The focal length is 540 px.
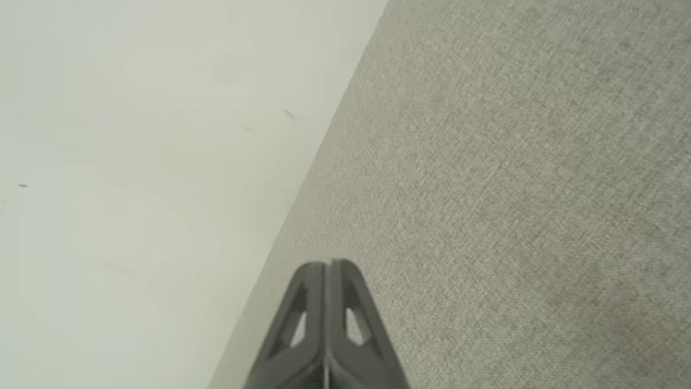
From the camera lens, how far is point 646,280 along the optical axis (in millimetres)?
150

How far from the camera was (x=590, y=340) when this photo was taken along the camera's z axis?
0.157 meters

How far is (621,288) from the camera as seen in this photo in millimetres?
155

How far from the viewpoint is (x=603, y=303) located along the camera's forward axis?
158mm

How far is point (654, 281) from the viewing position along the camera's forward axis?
0.148 meters

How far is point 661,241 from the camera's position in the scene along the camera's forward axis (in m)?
0.151

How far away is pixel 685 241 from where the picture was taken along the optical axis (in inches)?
5.69
